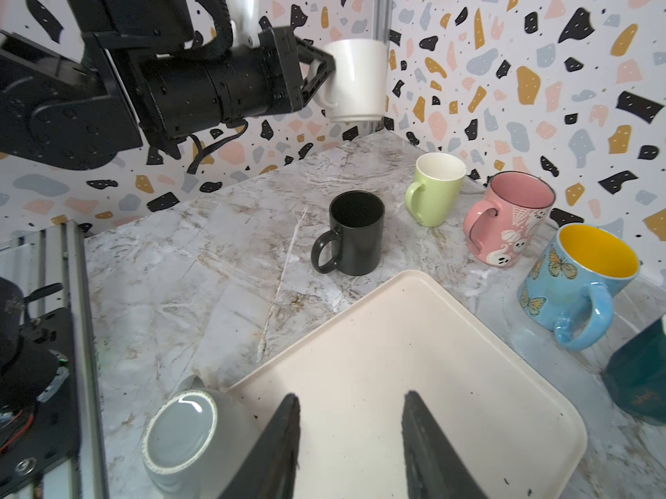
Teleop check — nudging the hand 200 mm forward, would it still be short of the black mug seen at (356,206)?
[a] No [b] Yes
b
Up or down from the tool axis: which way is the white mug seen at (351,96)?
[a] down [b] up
b
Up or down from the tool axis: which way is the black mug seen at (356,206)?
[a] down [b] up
a
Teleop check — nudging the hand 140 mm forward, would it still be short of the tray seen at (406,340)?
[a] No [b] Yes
b
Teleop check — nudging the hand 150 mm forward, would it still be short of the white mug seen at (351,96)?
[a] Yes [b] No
a
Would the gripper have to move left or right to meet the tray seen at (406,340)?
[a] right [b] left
a
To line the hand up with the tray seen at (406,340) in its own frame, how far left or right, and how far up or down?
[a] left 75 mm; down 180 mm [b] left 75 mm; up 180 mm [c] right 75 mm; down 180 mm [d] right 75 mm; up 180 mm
c
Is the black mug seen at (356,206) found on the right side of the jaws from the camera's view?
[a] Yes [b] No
a
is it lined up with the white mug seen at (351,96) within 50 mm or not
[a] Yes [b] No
b
